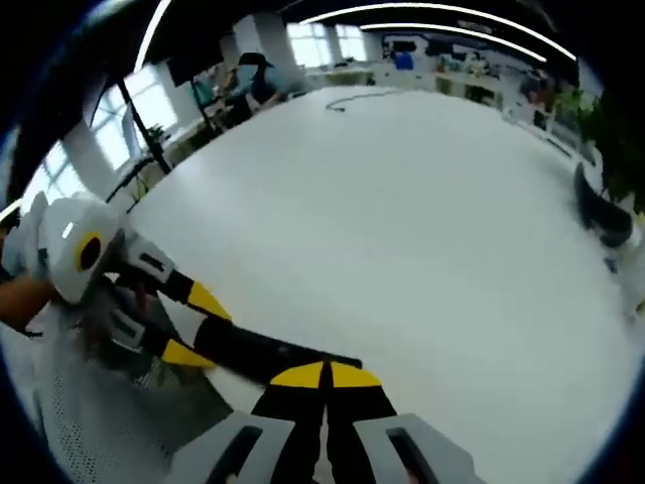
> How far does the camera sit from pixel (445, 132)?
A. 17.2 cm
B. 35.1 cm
B
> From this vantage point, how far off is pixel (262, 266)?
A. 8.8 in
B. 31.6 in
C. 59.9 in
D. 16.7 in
A
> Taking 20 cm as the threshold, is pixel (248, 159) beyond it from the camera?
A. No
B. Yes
B
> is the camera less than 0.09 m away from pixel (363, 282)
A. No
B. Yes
A
